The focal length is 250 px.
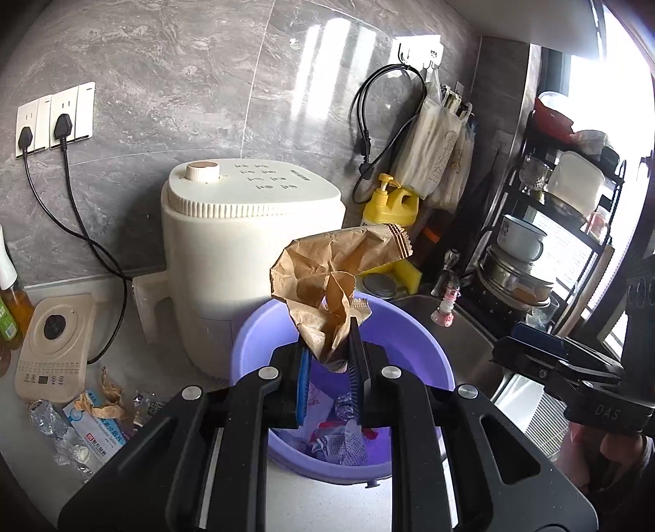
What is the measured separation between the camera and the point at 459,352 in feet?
1.71

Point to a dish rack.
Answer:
(565,213)

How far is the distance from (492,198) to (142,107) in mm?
773

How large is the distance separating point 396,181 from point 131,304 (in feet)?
1.95

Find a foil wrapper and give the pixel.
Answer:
[49, 418]

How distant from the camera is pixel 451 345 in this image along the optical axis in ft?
1.80

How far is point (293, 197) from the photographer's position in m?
0.23

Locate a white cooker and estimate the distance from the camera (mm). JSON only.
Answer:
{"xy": [246, 229], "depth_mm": 199}

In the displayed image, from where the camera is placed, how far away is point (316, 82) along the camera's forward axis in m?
0.36

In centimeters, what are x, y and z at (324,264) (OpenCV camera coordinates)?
(-0.1, 0.1, 11.8)

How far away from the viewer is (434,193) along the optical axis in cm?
56.6

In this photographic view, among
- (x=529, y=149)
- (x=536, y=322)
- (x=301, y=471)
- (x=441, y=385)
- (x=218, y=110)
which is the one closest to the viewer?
(x=301, y=471)

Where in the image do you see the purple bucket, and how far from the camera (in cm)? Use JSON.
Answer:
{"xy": [254, 340], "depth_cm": 20.2}

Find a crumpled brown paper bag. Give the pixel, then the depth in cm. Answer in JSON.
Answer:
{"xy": [328, 278], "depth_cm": 11.1}

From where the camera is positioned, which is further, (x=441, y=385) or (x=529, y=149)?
(x=529, y=149)

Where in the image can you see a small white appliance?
(57, 344)

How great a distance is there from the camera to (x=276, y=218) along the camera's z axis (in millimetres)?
209

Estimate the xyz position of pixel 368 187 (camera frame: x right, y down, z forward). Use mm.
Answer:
(92, -167, 538)

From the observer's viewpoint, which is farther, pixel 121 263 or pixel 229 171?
pixel 121 263

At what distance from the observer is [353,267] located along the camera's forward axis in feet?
0.41

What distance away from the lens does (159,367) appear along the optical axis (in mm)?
288

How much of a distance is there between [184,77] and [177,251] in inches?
10.88

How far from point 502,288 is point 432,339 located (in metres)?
0.39
